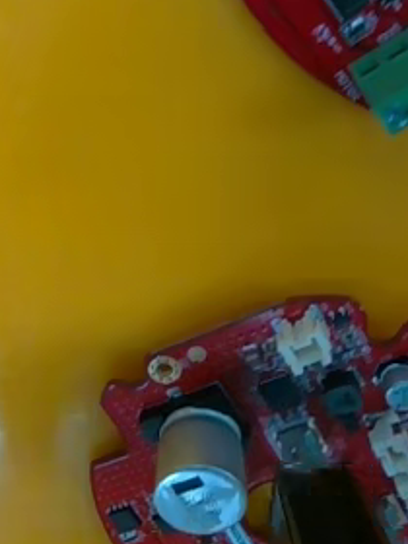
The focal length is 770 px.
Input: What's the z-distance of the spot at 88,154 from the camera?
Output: 13 cm
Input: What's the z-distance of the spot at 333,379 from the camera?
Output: 15 cm
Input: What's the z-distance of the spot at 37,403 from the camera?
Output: 15 cm
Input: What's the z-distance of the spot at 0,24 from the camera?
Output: 12 cm
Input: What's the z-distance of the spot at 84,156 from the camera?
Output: 13 cm
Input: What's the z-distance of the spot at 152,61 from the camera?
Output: 12 cm
